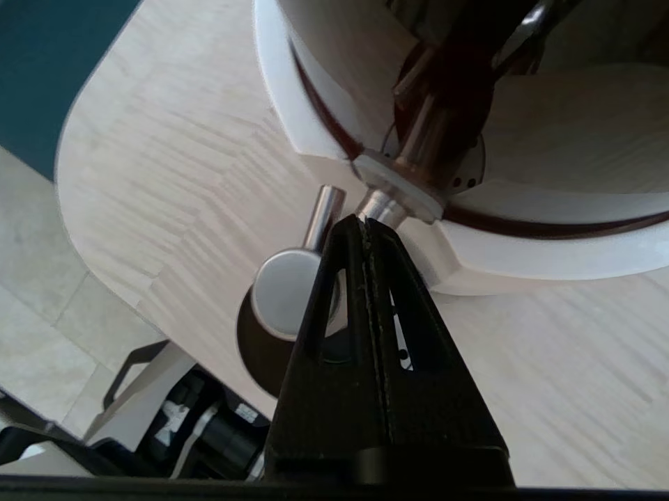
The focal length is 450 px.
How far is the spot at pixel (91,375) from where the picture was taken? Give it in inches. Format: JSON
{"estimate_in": 48.4}
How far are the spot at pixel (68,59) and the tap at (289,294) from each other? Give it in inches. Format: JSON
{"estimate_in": 37.4}
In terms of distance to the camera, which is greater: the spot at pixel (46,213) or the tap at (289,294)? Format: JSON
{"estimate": "spot at pixel (46,213)"}
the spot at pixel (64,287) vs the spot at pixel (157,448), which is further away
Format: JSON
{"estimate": "spot at pixel (64,287)"}
